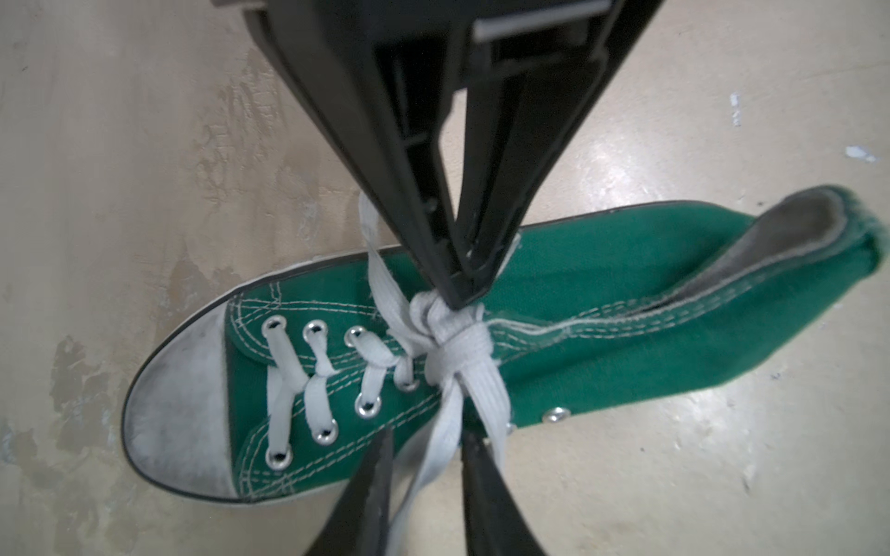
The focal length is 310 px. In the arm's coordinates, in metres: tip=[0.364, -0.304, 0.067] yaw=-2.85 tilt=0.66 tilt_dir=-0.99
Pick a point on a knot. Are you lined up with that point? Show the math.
Knot: pixel (454, 332)
Going straight down, the gripper lands at: (425, 447)
Error right in the image ≈ 0.009 m
Error up in the image ≈ 0.032 m
Image right, in the arm's axes = (cos(yaw), sin(yaw)) = (cos(-2.85), sin(-2.85)) = (-0.958, -0.287)
Image up, in the arm's axes = (-sin(yaw), cos(yaw)) = (0.287, -0.958)
Move = error right * image right + error up * image up = 0.009 * (-0.958, -0.287) + 0.032 * (0.287, -0.958) = (0.001, -0.033) m
Goal = tip + move = (0.364, -0.304) + (0.001, -0.033) = (0.365, -0.337) m
Distance to move = sqrt(0.001^2 + (-0.033)^2) = 0.033 m
Lined up (within 0.02 m)? 0.033 >= 0.02, so no
